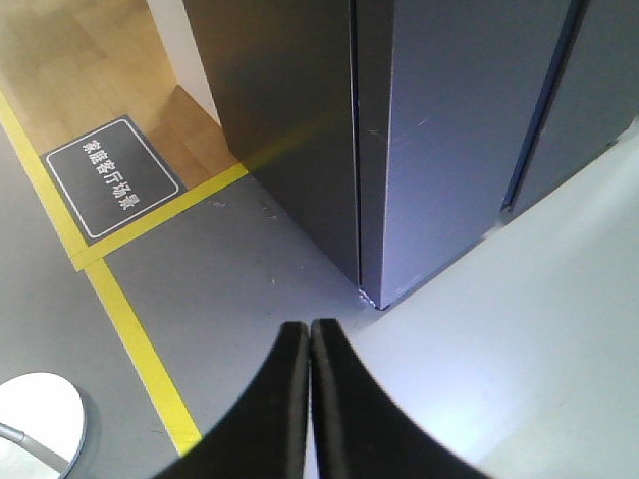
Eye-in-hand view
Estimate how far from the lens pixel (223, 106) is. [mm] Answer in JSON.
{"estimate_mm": 1271}
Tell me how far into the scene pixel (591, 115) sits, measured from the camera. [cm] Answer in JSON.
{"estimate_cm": 112.6}
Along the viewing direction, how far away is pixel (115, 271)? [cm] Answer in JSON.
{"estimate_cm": 129.8}
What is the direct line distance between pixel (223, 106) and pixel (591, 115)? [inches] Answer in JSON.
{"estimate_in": 33.8}
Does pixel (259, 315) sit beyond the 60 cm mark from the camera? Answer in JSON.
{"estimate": true}
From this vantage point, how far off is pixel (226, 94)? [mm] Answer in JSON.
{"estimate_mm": 1189}
